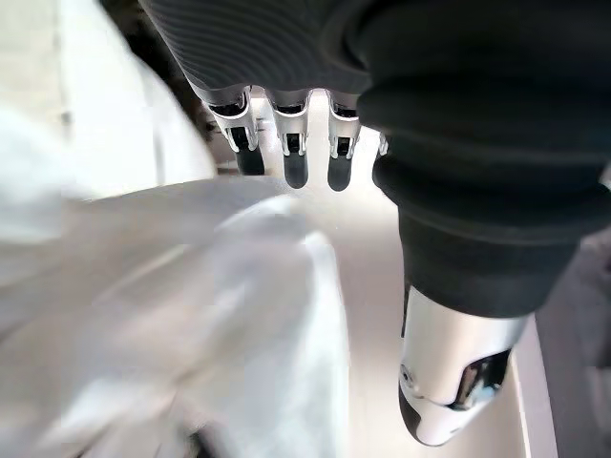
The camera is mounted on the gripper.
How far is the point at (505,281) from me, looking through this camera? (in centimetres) Roughly 5.7cm from the viewpoint.
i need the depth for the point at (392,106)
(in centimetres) The depth is 5.4cm.
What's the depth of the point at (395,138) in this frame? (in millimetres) Maybe 59mm.
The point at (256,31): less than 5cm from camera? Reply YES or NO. NO
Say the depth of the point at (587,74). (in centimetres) Close to 3.9cm.
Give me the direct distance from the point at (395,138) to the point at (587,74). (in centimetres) They're about 2.8cm apart.
